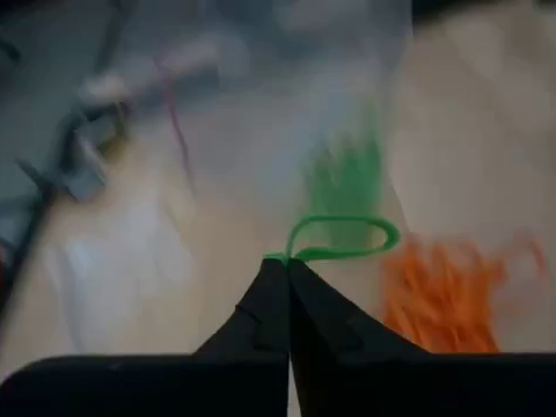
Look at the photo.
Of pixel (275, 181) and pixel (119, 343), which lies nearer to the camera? Pixel (119, 343).
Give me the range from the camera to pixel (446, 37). 0.492m.
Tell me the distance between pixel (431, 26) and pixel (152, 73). 0.460m.
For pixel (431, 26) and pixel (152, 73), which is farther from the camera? Pixel (152, 73).
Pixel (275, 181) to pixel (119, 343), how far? 0.239m.
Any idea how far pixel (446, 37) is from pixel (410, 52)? 0.047m.
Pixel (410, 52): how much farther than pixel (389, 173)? 0.106m.
